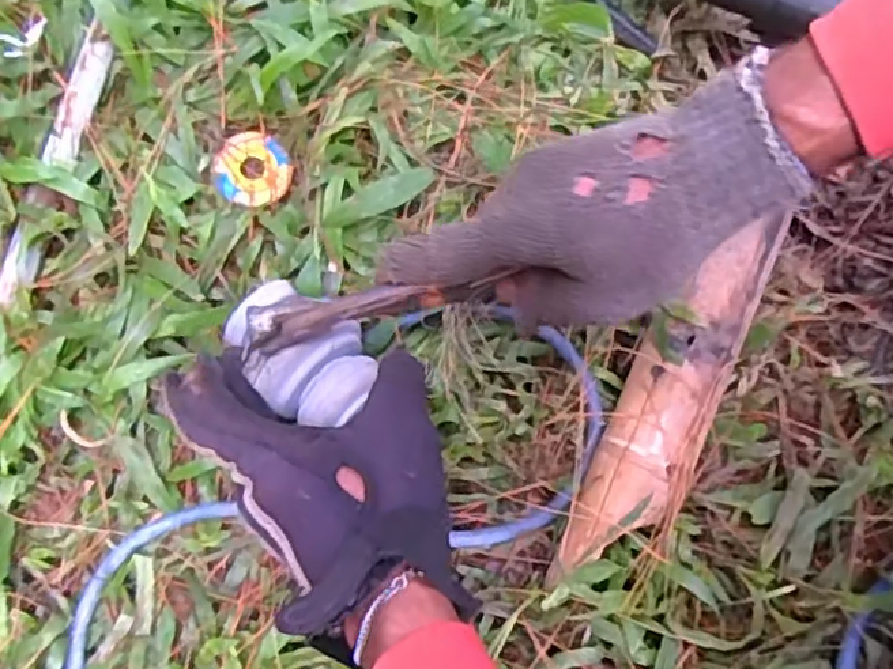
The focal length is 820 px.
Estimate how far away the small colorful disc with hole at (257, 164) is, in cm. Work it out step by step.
Endpoints: (210, 169), (293, 169)
True size ≈ 5.4 cm
Size in the image = 293 − 210 = 83 px
Distance = focal length × true size / size in the image = 820 × 5.4 / 83 = 53.3 cm
